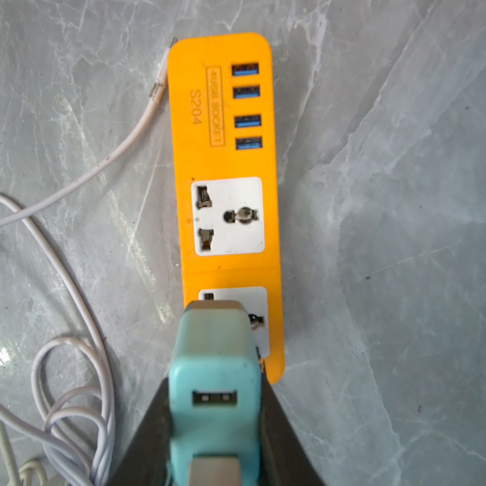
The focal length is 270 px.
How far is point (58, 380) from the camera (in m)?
0.176
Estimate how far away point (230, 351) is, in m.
0.080
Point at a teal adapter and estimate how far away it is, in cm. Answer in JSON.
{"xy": [214, 367], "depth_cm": 7.6}
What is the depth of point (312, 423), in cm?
17.1
